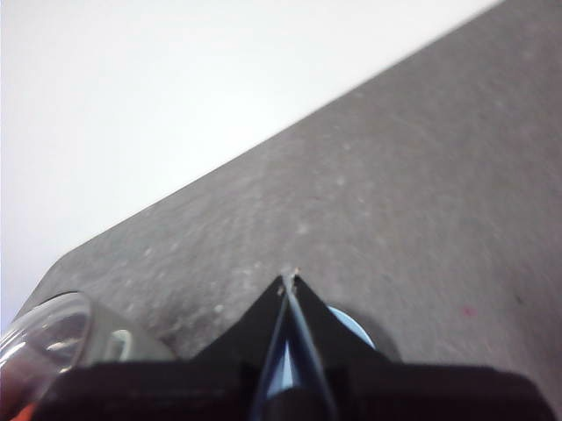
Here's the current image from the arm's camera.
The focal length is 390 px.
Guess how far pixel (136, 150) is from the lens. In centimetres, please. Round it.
85 cm
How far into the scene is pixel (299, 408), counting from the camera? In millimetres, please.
82 mm
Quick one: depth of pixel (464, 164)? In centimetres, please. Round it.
43 cm
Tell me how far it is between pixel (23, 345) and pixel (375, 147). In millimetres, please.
491 mm
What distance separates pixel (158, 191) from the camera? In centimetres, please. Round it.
92 cm
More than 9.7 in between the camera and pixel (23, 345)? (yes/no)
Yes
